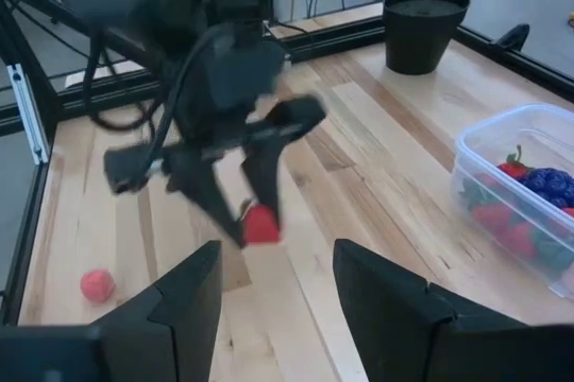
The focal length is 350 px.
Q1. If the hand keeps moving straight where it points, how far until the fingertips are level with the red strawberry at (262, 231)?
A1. ~132 millimeters.

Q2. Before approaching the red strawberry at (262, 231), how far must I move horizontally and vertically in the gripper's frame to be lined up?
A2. Right 1 millimeter, down 60 millimeters.

